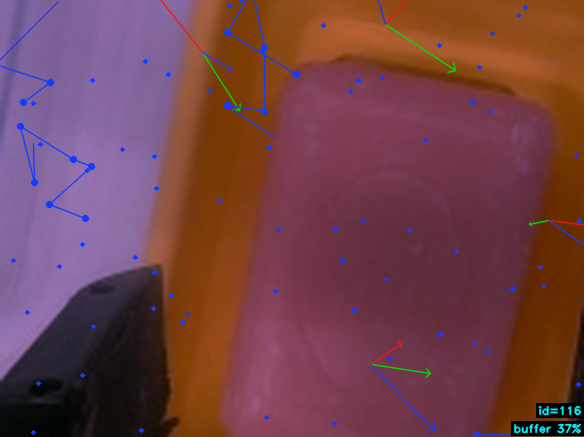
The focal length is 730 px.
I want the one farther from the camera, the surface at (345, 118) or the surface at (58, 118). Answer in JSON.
{"answer": "surface at (58, 118)"}
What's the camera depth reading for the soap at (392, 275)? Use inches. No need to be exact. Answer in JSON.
{"answer_in": 5}
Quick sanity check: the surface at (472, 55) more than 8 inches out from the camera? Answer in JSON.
{"answer": false}
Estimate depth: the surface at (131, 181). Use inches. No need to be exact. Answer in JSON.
{"answer_in": 7}
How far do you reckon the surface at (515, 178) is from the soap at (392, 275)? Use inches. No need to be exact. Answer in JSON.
{"answer_in": 1}
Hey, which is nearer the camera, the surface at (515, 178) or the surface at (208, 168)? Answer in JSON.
{"answer": "surface at (515, 178)"}
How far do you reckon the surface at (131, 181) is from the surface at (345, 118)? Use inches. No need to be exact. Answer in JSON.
{"answer_in": 3}
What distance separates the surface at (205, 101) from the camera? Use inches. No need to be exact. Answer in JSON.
{"answer_in": 6}
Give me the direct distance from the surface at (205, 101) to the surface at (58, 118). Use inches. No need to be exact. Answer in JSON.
{"answer_in": 2}
